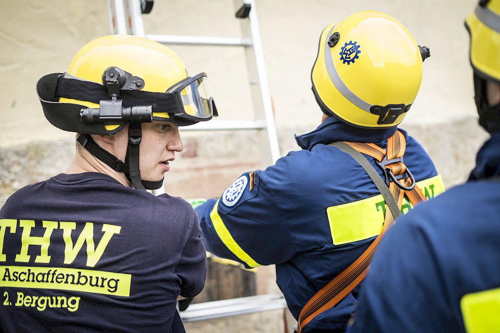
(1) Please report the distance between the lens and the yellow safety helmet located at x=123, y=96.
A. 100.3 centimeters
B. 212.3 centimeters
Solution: A.
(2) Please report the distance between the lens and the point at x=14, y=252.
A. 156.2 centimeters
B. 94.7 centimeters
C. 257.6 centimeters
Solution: B.
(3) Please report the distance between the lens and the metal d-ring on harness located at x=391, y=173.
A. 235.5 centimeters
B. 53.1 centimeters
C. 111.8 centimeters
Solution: C.
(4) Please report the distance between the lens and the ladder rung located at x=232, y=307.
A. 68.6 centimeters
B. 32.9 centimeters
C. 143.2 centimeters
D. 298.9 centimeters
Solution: C.
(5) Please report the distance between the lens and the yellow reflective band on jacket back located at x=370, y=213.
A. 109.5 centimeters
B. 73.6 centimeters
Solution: A.
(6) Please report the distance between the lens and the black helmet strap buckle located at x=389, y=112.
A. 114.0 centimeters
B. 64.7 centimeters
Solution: A.
